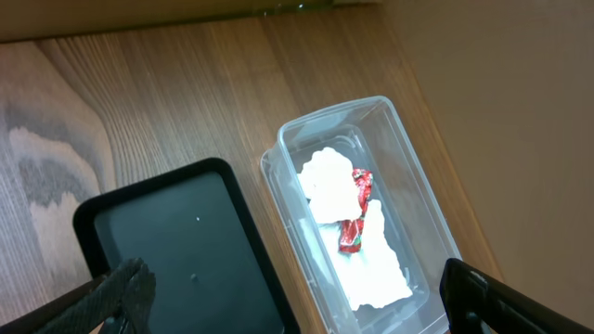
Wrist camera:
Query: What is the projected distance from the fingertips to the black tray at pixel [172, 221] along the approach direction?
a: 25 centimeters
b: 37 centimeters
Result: a: 25 centimeters
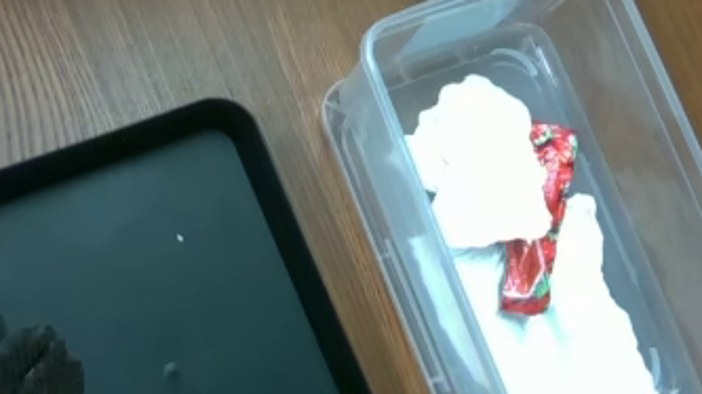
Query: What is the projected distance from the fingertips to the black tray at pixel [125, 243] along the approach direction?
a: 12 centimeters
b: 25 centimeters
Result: b: 25 centimeters
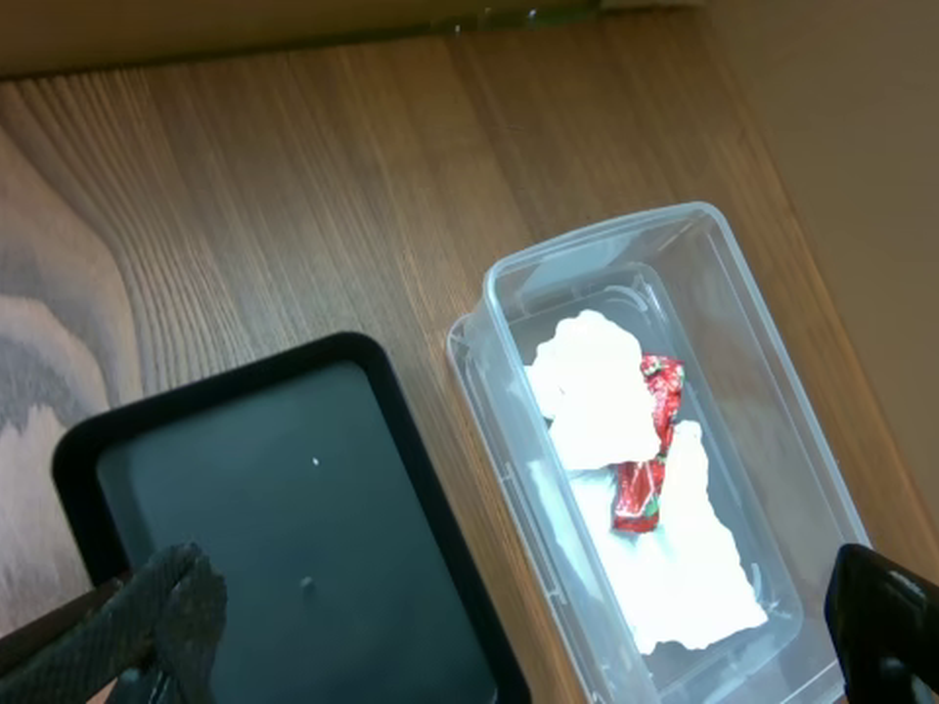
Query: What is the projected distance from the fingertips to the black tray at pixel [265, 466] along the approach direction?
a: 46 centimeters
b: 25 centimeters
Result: b: 25 centimeters
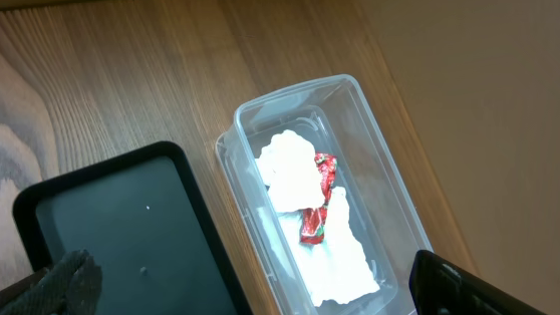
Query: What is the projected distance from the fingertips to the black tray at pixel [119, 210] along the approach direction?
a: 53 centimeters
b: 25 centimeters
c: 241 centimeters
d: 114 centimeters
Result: b: 25 centimeters
